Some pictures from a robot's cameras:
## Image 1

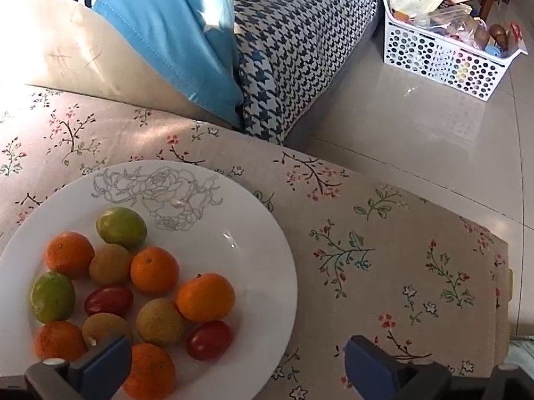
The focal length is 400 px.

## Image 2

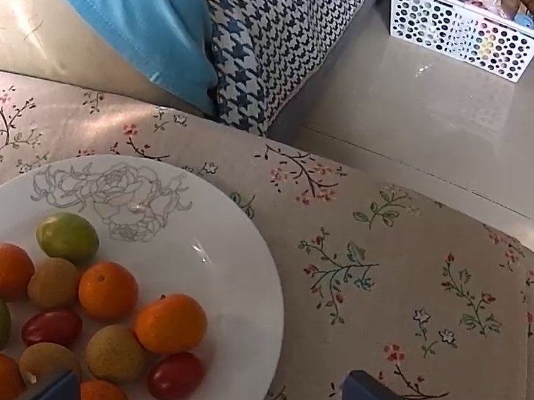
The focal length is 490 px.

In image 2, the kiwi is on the left.
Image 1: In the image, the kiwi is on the left.
